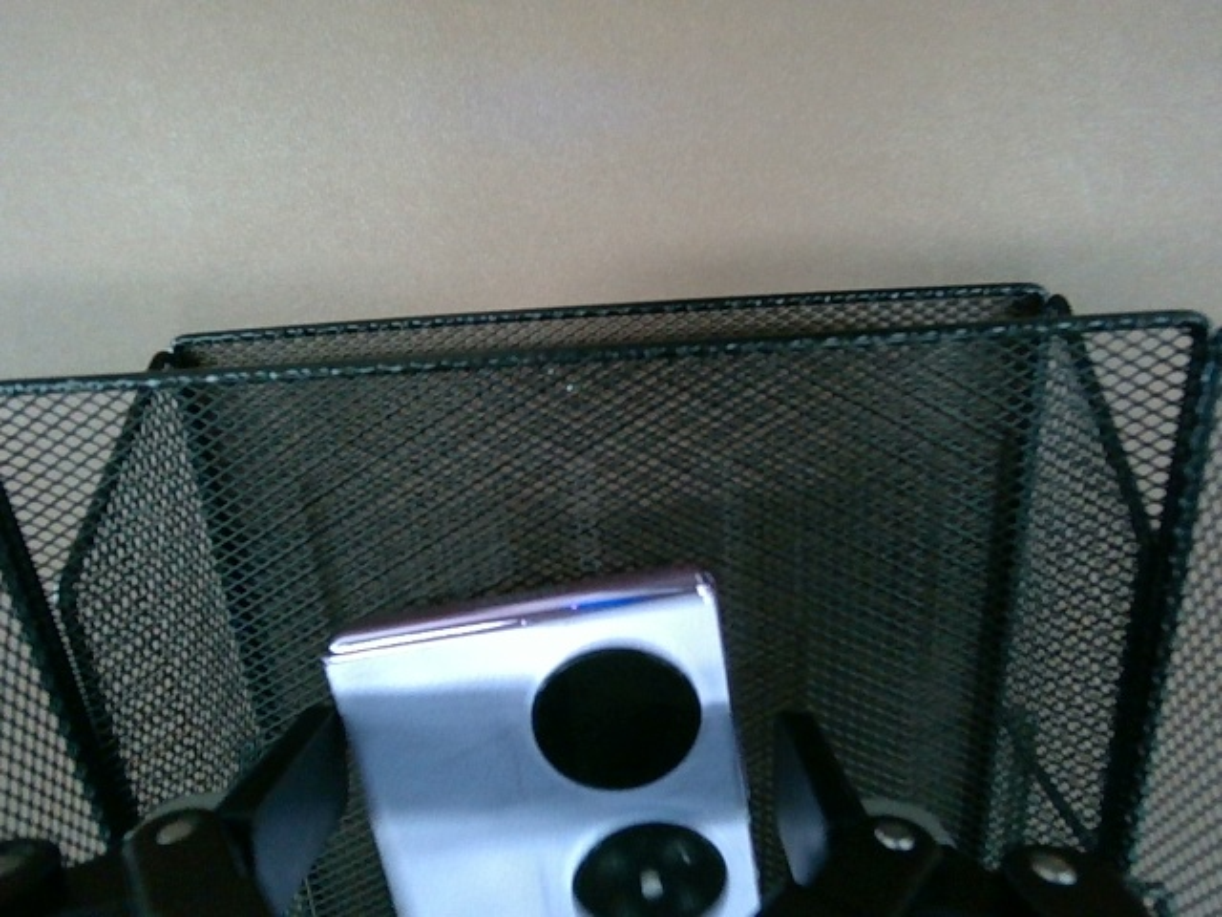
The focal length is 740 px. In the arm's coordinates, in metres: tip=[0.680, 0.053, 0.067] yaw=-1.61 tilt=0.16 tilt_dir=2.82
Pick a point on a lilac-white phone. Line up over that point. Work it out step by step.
Lilac-white phone: pixel (537, 767)
Where the gripper would land: (567, 730)
Offset right in the picture ≈ -0.002 m
Offset up in the picture ≈ 0.009 m, after correcting for the viewing angle (in raw pixels, the point is below the landing spot)
Picture right, in the arm's axes = (cos(yaw), sin(yaw)) = (cos(-1.61), sin(-1.61)) = (-0.039, -0.999)
Picture up, in the arm's axes = (-sin(yaw), cos(yaw)) = (0.999, -0.039)
Move = offset right × picture right + offset up × picture up = -0.002 × (-0.039, -0.999) + 0.009 × (0.999, -0.039) = (0.009, 0.002) m
New position = tip + move = (0.680, 0.053) + (0.009, 0.002) = (0.689, 0.055) m
Length of the move = √(0.009² + 0.002²) = 0.009 m
Already lined up (within 0.02 m)? 0.009 < 0.02, so yes
